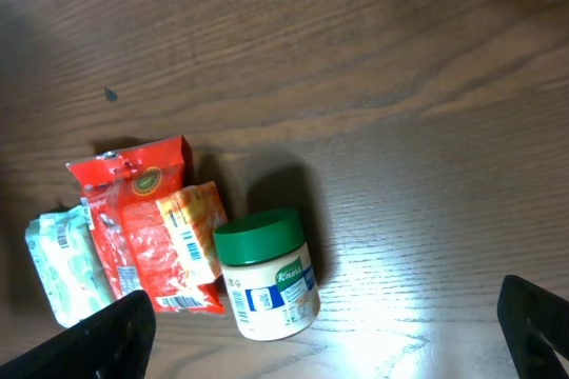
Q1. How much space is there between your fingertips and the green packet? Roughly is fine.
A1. 353 millimetres

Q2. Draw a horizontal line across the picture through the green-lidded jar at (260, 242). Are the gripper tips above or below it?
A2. below

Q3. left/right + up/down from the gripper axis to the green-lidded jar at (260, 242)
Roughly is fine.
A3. 39 millimetres to the left and 59 millimetres down

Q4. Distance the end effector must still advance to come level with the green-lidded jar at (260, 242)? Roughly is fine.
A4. 123 millimetres

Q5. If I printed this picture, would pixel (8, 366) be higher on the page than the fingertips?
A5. no

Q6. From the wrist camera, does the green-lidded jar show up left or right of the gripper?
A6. left

